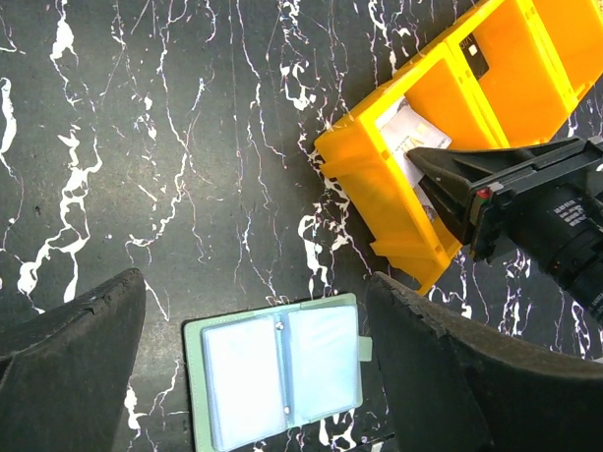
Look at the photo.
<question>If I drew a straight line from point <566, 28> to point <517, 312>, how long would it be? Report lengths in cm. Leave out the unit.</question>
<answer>32.8</answer>
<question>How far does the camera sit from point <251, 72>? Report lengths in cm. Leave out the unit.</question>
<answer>35.0</answer>
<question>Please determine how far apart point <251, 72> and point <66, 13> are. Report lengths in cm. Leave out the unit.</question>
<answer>14.1</answer>
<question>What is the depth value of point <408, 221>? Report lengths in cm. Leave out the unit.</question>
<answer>34.4</answer>
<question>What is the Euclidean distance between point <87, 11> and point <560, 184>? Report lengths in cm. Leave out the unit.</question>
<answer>35.1</answer>
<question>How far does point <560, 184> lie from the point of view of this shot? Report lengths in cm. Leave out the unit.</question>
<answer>31.0</answer>
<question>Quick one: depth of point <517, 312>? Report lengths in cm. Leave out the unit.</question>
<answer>52.4</answer>
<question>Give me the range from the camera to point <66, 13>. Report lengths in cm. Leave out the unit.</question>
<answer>27.7</answer>
